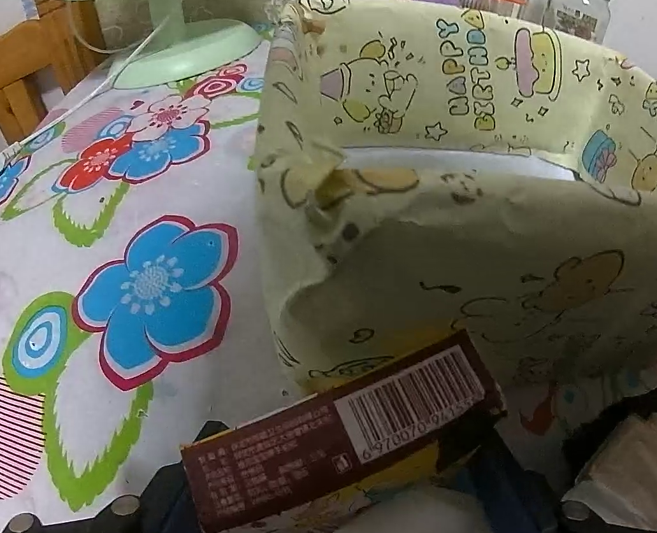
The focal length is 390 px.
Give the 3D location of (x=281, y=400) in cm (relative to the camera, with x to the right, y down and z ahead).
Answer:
(-1.7, 4.8, 13.6)

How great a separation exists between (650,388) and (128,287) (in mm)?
255

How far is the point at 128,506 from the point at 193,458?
0.065ft

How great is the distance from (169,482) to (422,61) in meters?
0.199

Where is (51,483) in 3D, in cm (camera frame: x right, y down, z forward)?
(-11.4, 8.1, 11.0)

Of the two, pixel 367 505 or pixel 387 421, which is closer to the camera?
pixel 387 421

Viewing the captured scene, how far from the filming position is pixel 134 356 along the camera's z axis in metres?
0.147

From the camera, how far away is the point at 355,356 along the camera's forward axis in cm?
9.1

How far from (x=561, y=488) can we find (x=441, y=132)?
0.184m

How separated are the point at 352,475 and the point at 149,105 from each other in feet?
1.091

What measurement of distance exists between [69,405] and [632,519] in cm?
20.5

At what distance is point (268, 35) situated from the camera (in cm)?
40.7

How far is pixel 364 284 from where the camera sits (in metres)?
0.065

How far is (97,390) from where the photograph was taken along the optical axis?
0.137 meters

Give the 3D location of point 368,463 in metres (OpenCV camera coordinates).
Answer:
(0.008, 0.039, 0.071)

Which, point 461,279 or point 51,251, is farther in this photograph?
point 51,251

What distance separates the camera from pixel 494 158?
21.4cm

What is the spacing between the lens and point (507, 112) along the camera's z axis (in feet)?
0.635

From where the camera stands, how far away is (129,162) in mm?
238

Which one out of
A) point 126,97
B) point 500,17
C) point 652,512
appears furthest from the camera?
point 126,97

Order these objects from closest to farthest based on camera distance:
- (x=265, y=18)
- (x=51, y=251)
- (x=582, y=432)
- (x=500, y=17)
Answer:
1. (x=582, y=432)
2. (x=500, y=17)
3. (x=51, y=251)
4. (x=265, y=18)

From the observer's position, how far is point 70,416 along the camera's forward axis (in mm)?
129

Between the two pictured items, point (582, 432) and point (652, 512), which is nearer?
point (652, 512)
